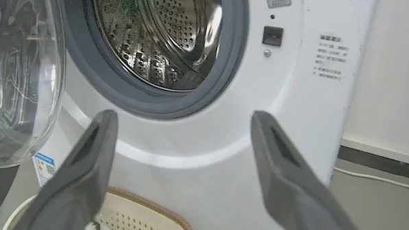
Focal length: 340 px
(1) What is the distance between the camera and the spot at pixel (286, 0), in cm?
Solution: Close to 37.2 centimeters.
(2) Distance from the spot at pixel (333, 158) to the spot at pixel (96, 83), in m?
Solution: 0.386 meters or so.
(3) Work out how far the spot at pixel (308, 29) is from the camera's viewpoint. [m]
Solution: The camera is 0.357 meters from the spot at pixel (308, 29).
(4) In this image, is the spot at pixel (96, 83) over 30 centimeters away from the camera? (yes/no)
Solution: yes
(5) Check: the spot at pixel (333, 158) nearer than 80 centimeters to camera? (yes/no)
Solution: yes
